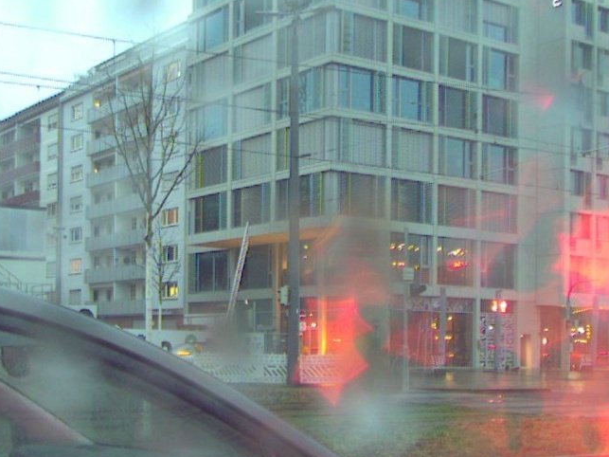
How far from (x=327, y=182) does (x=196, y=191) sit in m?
13.0

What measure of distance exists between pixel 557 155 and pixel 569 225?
15.1 ft

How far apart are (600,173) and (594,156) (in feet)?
5.47

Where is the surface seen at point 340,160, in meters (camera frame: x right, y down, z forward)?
(1.83, -3.81, 58.38)

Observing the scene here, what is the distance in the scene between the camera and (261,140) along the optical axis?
62192mm

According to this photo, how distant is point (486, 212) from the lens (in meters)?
67.6

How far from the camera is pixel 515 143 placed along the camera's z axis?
229 feet

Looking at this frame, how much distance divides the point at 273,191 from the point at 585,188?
23.3 m

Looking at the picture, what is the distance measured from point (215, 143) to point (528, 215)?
2211 centimetres

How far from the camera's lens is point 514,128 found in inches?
2758

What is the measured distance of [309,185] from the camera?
58.6 meters

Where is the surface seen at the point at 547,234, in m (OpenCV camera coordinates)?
(15.85, 0.65, 69.61)

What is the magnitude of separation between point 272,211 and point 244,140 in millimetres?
5492

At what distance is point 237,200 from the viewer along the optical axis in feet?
209

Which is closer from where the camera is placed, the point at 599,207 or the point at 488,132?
the point at 488,132

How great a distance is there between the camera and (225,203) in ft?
210

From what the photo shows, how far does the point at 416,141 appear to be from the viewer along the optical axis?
63.4 metres

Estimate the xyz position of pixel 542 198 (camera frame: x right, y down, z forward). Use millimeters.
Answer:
(15541, -1704, 70128)

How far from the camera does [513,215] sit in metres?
69.3
